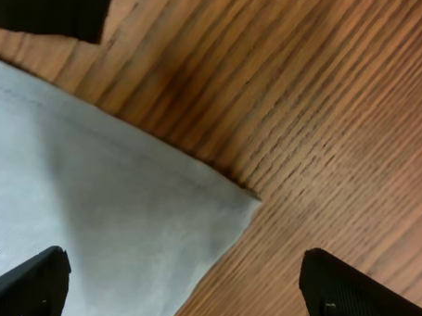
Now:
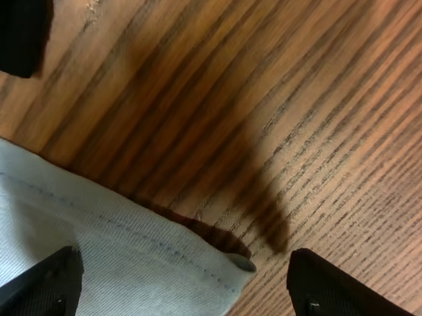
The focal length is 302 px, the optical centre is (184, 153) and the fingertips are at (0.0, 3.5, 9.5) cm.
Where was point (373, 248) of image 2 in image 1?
[356, 186]
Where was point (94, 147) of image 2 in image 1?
[136, 100]
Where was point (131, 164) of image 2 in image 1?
[165, 113]
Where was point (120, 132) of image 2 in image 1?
[157, 87]
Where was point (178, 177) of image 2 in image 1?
[201, 124]
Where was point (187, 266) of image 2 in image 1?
[206, 197]
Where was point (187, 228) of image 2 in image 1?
[208, 166]
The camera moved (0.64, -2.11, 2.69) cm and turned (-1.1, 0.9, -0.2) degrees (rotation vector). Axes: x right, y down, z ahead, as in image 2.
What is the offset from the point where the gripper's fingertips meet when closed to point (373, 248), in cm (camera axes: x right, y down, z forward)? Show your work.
In image 1: (356, 186)
Lens distortion: small
Without the rotation = (356, 186) rotated by (1.1, -0.9, 0.2) degrees = (349, 180)
Parallax in y = 180 - 248 = -68 px
Pixels from centre = 180 - 153 = 27 px
Depth = (focal length * move down - pixels from centre * move ahead) / parallax = (302 * (-2.11) - 27 * 2.69) / (-68) = (-637.22 - 72.63) / (-68) = -709.85 / (-68) = 10.4 cm
Right of the camera = (x - centre x) * depth / focal length = (373 - 184) * 10.4 / 302 = 6.5 cm
Down from the camera = (y - centre y) * depth / focal length = (248 - 153) * 10.4 / 302 = 3.3 cm
Offset = (right, down, depth) - fingertips = (6.5, 3.3, 10.4) - (0.0, 3.5, 9.5) = (6.5, -0.2, 0.9) cm
Would closing now pinch that exact spot? no
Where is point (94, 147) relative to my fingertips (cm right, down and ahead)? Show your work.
In image 1: (136, 100)
Lens distortion: small
Without the rotation = (136, 100) rotated by (1.1, -0.9, 0.2) degrees = (131, 94)
Parallax in y = 94 - 147 = -53 px
Pixels from centre = 94 - 153 = -59 px
Depth = (focal length * move down - pixels from centre * move ahead) / parallax = (302 * (-2.11) - (-59) * 2.69) / (-53) = (-637.22 - (-158.71)) / (-53) = -478.51 / (-53) = 9.0 cm
Right of the camera = (x - centre x) * depth / focal length = (94 - 184) * 9.0 / 302 = -2.7 cm
Down from the camera = (y - centre y) * depth / focal length = (147 - 153) * 9.0 / 302 = -0.2 cm
Offset = (right, down, depth) - fingertips = (-2.7, -0.2, 9.0) - (0.0, 3.5, 9.5) = (-2.7, -3.7, -0.5) cm
Would closing now pinch that exact spot? no
